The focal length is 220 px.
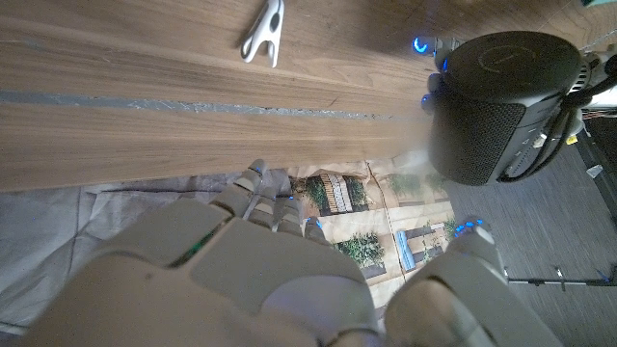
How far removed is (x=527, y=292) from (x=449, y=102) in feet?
7.079

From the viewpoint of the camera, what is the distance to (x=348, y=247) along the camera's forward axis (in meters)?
0.631

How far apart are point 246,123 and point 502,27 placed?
40.0 cm

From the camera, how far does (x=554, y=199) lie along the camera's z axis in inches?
59.03

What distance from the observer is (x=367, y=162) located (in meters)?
0.802

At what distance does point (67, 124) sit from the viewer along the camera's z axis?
0.248 m

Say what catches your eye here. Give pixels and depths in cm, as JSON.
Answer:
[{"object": "peg", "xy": [262, 31], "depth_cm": 19.1}]

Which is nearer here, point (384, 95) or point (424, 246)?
point (384, 95)

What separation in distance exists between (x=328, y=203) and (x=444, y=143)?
0.457 m

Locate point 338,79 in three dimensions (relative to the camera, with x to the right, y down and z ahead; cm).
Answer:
(3.9, -13.6, 31.2)

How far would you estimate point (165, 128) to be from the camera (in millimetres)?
304

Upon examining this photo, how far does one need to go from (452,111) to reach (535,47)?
0.060 m

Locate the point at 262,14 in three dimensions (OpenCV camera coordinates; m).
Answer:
(-0.043, -0.132, 0.185)

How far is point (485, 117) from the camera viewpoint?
6.30 inches

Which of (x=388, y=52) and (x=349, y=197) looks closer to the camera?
(x=388, y=52)

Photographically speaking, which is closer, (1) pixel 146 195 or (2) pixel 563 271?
(1) pixel 146 195

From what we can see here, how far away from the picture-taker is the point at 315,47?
0.246 m

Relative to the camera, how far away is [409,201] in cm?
84.8
